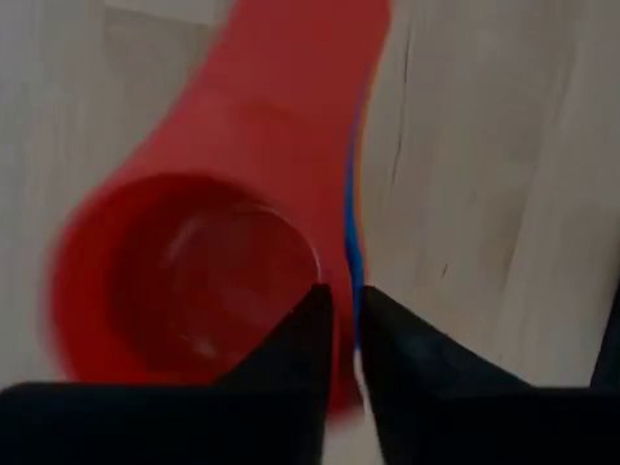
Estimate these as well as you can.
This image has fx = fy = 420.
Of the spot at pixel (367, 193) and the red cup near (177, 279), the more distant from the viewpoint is the spot at pixel (367, 193).
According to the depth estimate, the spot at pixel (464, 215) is 18 cm from the camera.
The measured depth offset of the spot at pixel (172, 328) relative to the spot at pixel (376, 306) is 5 cm.
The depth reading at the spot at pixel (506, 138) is 18 cm.
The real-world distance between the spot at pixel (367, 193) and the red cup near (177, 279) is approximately 8 cm.
